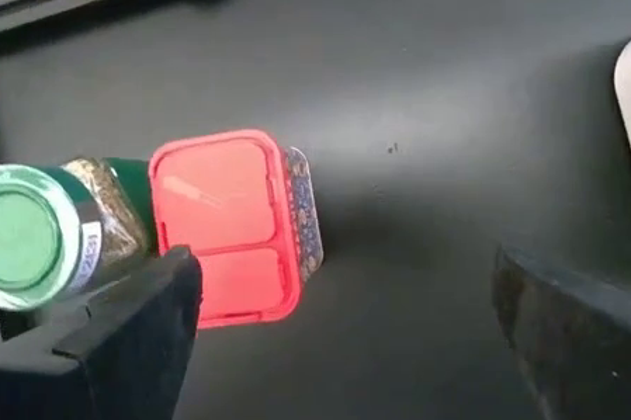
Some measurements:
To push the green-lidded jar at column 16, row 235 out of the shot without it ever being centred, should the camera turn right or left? right
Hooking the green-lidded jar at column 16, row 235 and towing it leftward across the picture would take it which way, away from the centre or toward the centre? away from the centre
